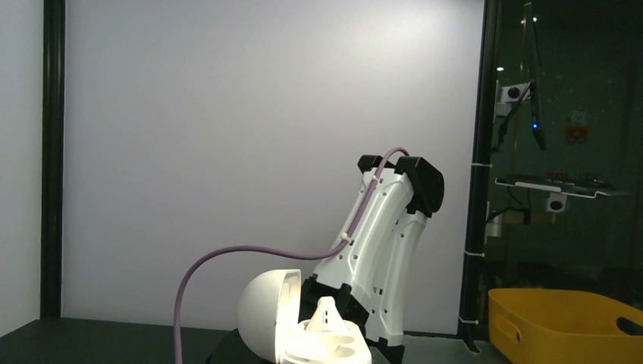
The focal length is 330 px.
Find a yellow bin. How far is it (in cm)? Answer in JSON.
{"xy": [537, 335], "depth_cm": 60.9}
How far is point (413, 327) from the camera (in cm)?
78.4
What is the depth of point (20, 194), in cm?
72.3
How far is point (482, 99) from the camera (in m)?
0.735
